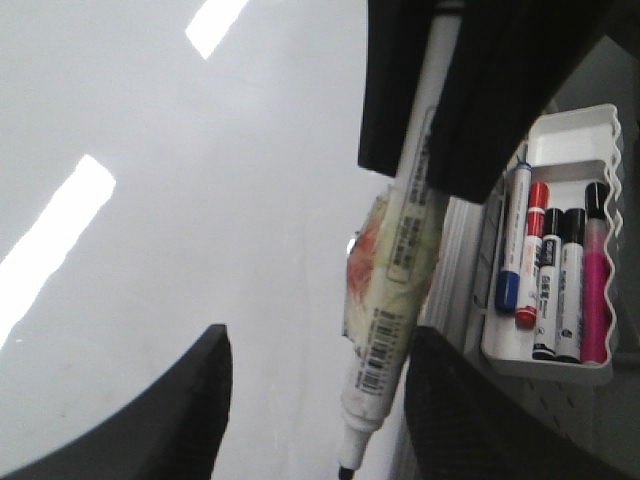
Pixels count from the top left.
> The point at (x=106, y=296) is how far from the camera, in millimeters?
207
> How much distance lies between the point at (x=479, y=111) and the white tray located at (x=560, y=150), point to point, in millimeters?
492
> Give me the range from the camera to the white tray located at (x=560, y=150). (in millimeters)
540
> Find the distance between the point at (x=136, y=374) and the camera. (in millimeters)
195
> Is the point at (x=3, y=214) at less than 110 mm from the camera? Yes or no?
No.
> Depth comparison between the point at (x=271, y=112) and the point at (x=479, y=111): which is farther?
point at (x=271, y=112)
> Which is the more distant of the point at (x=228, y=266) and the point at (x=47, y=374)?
point at (x=228, y=266)
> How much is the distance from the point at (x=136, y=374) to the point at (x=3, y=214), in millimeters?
91
